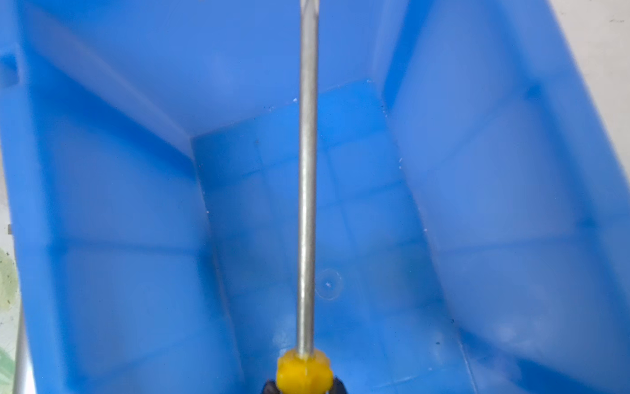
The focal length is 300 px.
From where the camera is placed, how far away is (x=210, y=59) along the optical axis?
5.68 inches

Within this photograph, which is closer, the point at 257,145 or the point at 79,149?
the point at 79,149

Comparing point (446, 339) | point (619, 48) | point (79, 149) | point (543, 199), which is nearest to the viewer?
point (543, 199)

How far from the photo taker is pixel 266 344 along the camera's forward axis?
0.17 m

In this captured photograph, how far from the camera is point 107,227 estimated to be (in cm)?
10.4

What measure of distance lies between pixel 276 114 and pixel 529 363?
170 mm

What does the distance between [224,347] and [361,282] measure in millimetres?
85

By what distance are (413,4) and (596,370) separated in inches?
4.88

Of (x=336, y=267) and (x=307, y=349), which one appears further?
(x=336, y=267)

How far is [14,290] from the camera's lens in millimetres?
193

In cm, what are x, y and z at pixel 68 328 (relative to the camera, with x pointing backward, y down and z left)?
(-7.9, 3.4, 6.9)

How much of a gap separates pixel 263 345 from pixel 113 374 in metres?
0.10

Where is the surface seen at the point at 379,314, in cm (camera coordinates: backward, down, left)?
(-17.2, 6.5, -3.7)

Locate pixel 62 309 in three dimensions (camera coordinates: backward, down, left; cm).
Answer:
(-7.9, 2.9, 7.1)

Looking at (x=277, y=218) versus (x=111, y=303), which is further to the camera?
(x=277, y=218)

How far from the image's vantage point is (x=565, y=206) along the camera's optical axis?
77mm

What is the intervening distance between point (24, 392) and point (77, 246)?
0.455 ft

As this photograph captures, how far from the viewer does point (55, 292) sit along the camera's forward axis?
0.259 feet

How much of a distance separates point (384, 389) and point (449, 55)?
158mm

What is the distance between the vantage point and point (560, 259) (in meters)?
0.08

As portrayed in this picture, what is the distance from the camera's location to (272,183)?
0.619 ft

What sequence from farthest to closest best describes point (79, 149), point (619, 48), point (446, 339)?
point (619, 48)
point (446, 339)
point (79, 149)

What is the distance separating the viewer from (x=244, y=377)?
171mm
